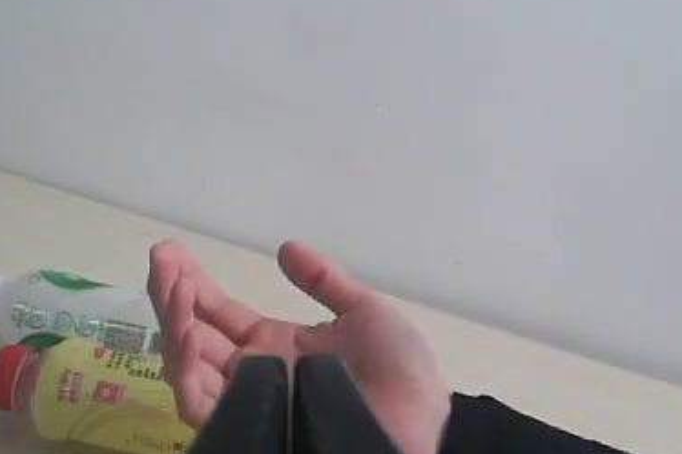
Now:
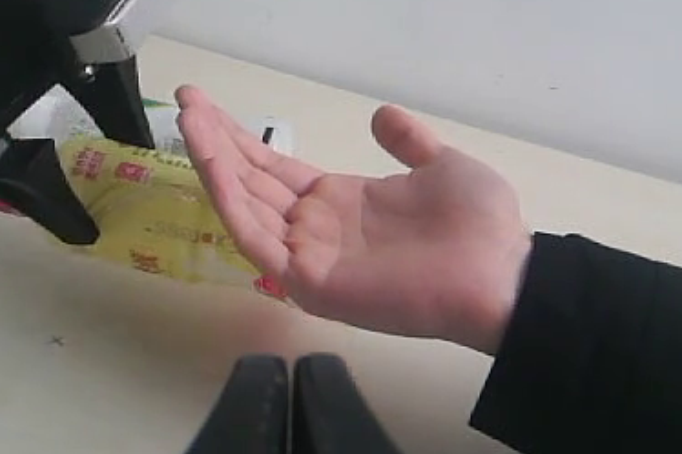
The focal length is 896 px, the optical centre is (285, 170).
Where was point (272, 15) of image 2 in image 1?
[208, 187]
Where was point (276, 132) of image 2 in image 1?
hidden
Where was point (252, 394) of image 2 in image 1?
on the gripper
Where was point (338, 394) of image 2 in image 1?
on the gripper
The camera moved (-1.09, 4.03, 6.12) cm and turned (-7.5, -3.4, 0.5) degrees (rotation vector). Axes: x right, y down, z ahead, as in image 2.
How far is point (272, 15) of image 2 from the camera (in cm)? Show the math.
Match in image 1: (208, 187)
Lens distortion: small
Without the rotation = (208, 187) rotated by (7.5, 3.4, -0.5) degrees = (261, 70)
Disparity in y = 70 − 15 = 55 px
Pixels from centre = 70 − 170 = -100 px
Depth = (focal length × move down − pixels from centre × move ahead) / disparity = (896 × 4.03 − (-100) × 6.12) / 55 = (3610.88 − (-612)) / 55 = 4222.88 / 55 = 76.8 cm
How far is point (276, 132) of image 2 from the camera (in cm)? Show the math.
Match in image 1: hidden, so can't triangulate
Depth ≈ 56.2 cm
